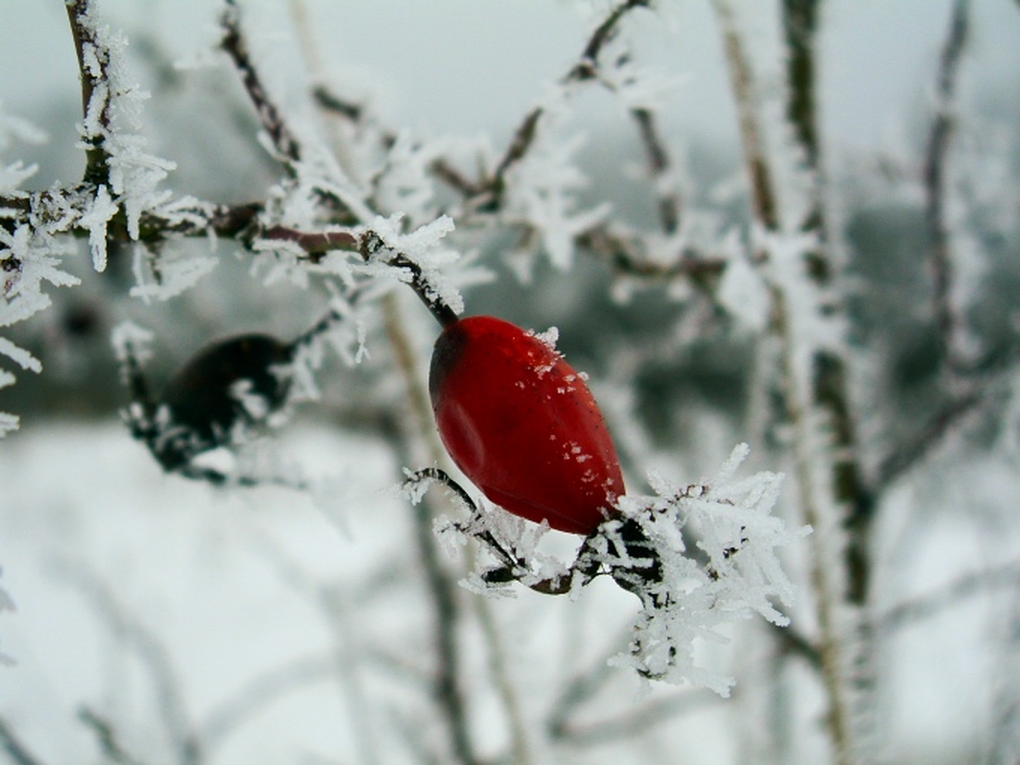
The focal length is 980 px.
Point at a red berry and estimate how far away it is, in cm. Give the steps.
Position in the image: (522, 425)
Opposite edges: (446, 327), (599, 522)
Span in pixels = √((599 − 446)² + (522 − 327)²) = 248 px
Actual span ≈ 1.8 cm
Depth = focal length × actual span ÷ span in pixels = 980 × 1.8 ÷ 248 = 7.1 cm
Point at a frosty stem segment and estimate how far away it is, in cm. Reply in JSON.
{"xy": [416, 279], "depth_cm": 6.9}
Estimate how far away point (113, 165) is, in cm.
6.5
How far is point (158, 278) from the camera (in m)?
0.077
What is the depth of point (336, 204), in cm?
8.4
